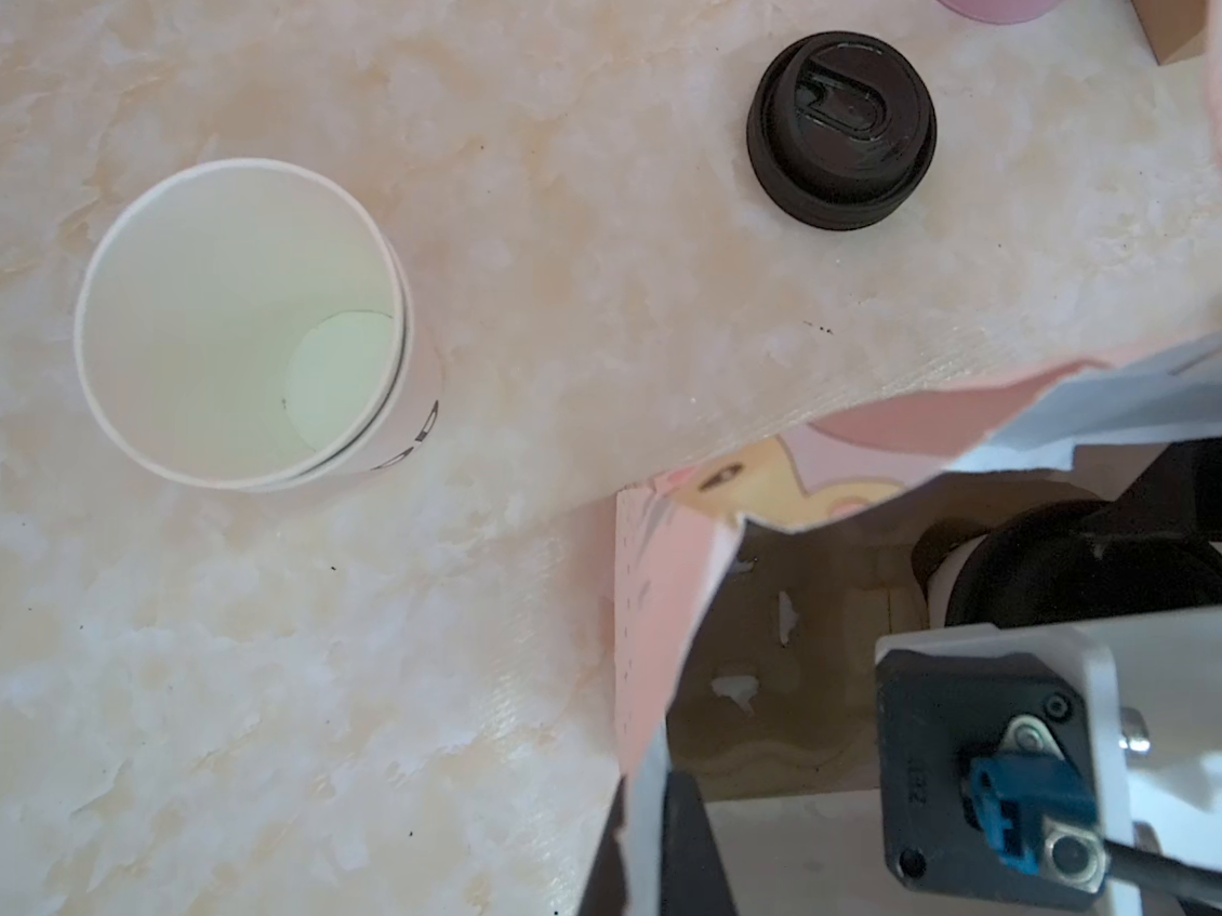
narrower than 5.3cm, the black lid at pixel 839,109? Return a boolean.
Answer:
False
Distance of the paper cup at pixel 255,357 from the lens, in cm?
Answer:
27.8cm
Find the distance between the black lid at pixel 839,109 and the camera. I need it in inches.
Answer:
13.3in
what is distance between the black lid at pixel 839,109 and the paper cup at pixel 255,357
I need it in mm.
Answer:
269mm
